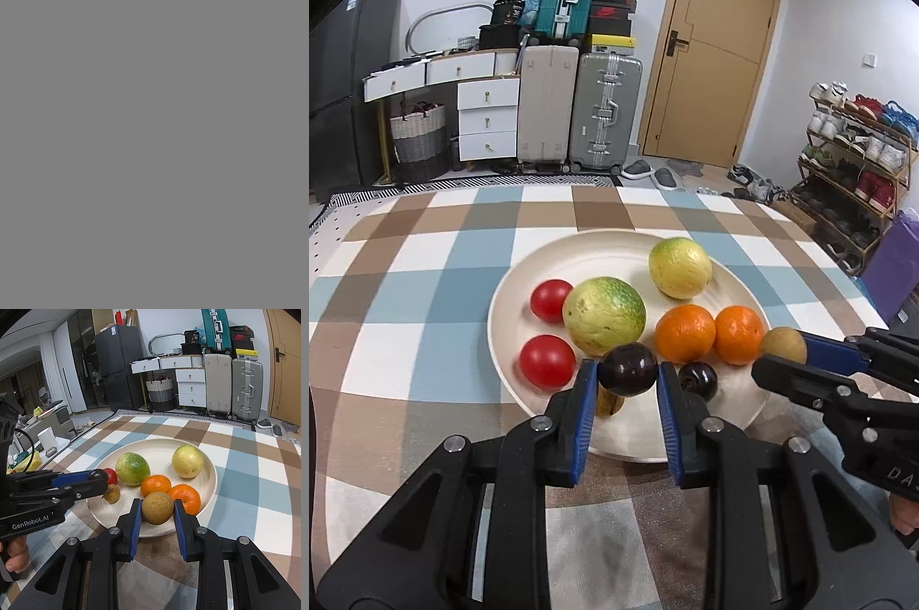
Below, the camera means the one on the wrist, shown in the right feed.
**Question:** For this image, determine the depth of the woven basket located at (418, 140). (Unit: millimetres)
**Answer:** The camera is 1283 millimetres from the woven basket located at (418, 140).

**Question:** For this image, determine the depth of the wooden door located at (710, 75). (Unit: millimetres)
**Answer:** The camera is 1710 millimetres from the wooden door located at (710, 75).

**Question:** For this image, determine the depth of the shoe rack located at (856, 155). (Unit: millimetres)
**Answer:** The camera is 997 millimetres from the shoe rack located at (856, 155).

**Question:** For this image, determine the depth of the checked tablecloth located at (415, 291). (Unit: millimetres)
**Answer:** The camera is 227 millimetres from the checked tablecloth located at (415, 291).

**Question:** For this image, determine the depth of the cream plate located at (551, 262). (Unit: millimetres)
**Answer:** The camera is 252 millimetres from the cream plate located at (551, 262).

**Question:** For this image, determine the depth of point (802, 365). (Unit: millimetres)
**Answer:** The camera is 122 millimetres from point (802, 365).

